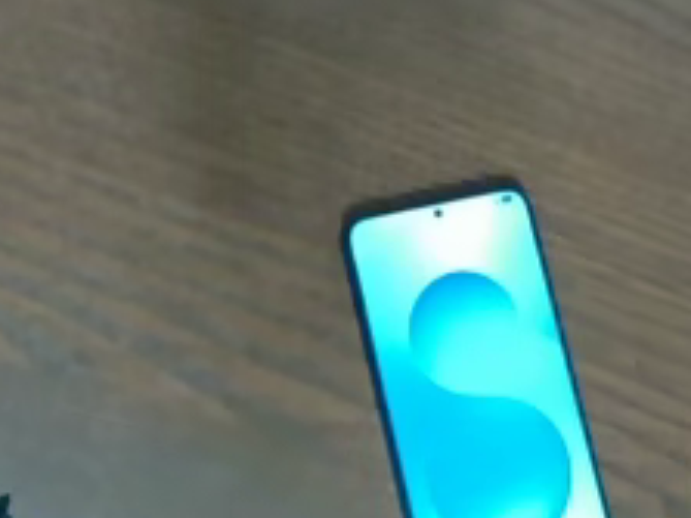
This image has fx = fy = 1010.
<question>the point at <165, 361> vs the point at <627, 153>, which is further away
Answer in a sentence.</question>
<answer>As for the point at <165, 361> and the point at <627, 153>, the farther away is the point at <627, 153>.</answer>
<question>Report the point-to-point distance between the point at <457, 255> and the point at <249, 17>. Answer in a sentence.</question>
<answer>Measured in 3D, the distance from the point at <457, 255> to the point at <249, 17> is 120 mm.</answer>
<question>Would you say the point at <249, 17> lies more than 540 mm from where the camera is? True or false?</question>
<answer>False.</answer>
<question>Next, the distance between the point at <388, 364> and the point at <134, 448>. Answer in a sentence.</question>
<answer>The point at <388, 364> and the point at <134, 448> are 93 mm apart.</answer>
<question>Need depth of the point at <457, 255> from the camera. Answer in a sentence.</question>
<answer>The picture puts the point at <457, 255> at a depth of 377 mm.</answer>
